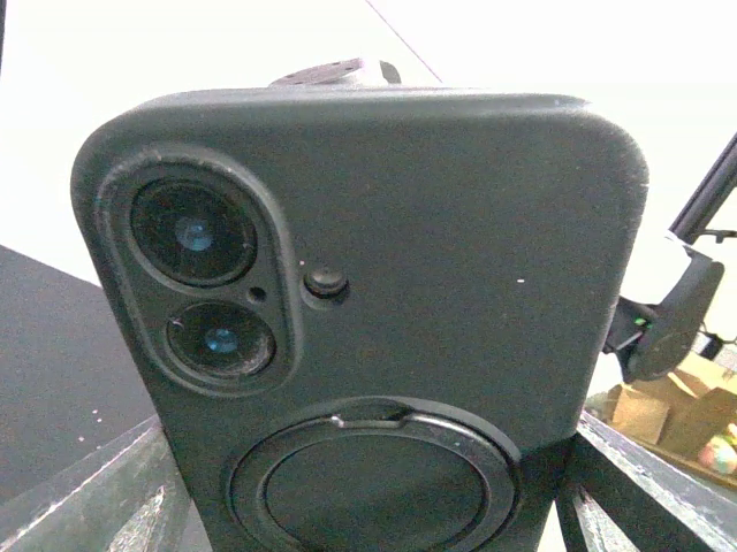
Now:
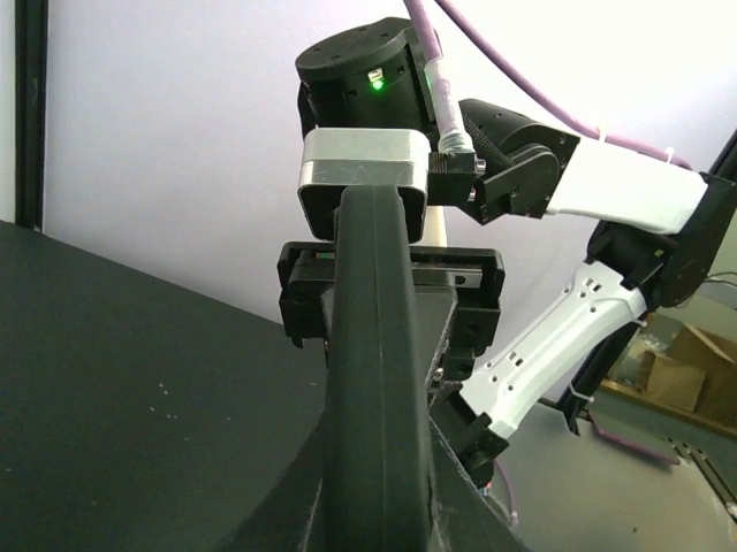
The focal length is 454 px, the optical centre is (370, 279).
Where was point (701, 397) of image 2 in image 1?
[665, 430]
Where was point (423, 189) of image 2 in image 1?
moved
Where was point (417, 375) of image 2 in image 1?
moved
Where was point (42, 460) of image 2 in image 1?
out of view
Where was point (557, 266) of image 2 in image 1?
hidden
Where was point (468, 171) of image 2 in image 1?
moved
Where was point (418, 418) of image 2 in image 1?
moved
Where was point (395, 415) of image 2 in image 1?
moved
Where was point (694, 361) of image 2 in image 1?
[659, 394]
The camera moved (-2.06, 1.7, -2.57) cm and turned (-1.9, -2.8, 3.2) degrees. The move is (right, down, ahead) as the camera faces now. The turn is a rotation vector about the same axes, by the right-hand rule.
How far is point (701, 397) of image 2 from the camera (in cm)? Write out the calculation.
Same point in image 1: (665, 430)
Lens distortion: small
With the camera's turn undone = (665, 430) rotated by (1.9, 2.8, -3.2) degrees = (702, 401)
Shift in y = 401 − 397 = 4 px, too small to triangulate
Estimated depth ≈ 267.6 cm
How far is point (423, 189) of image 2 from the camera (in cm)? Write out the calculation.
Same point in image 1: it moved, so can't triangulate
Estimated depth ≈ 14.7 cm
